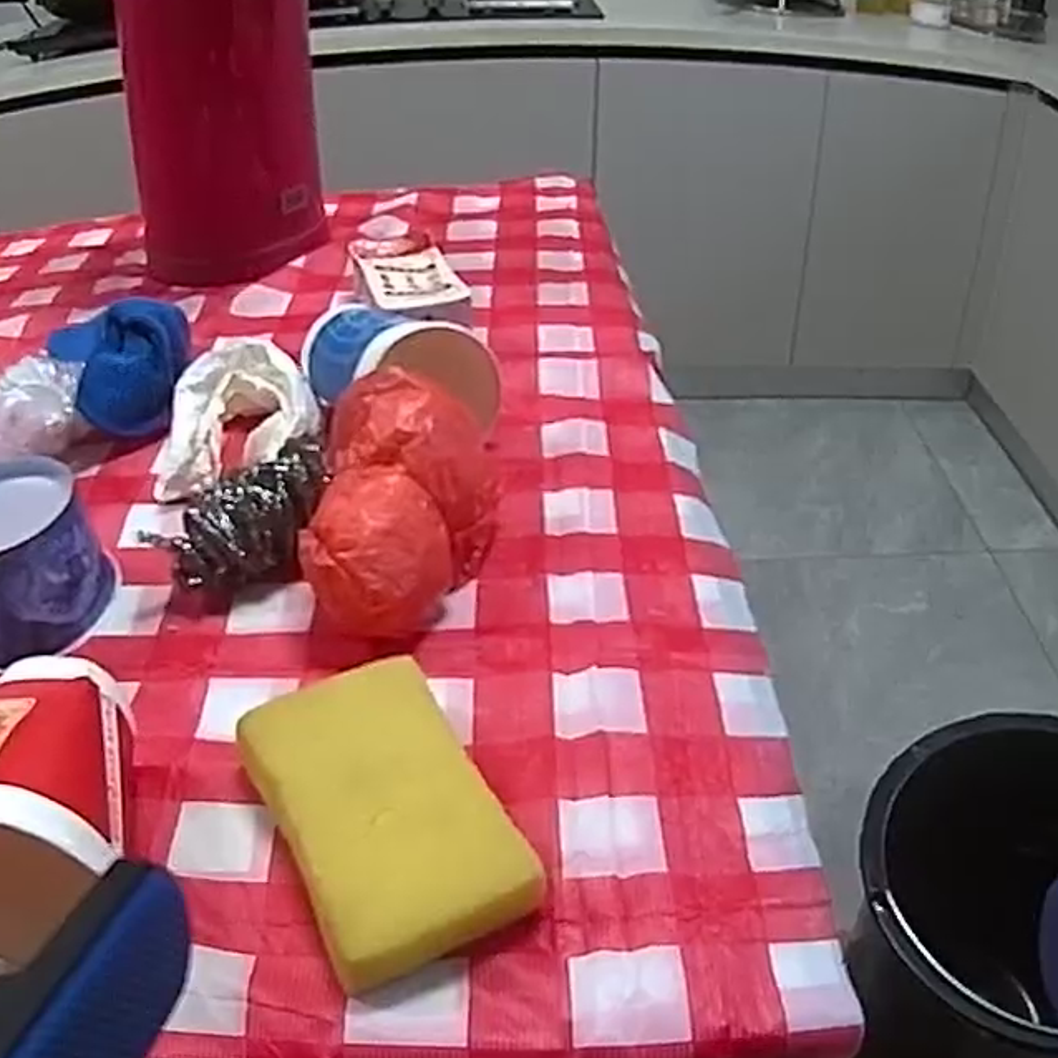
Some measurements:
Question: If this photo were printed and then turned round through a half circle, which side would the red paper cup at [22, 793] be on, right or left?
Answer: right

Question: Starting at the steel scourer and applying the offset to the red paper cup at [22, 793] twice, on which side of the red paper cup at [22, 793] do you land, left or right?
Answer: left

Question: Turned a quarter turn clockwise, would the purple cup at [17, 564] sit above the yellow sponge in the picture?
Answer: yes

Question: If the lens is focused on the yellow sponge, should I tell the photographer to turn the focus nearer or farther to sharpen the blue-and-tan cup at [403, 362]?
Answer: farther

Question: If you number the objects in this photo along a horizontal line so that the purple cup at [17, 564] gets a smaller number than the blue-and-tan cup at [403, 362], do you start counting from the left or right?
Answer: left

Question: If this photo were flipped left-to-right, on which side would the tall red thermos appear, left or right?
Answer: right

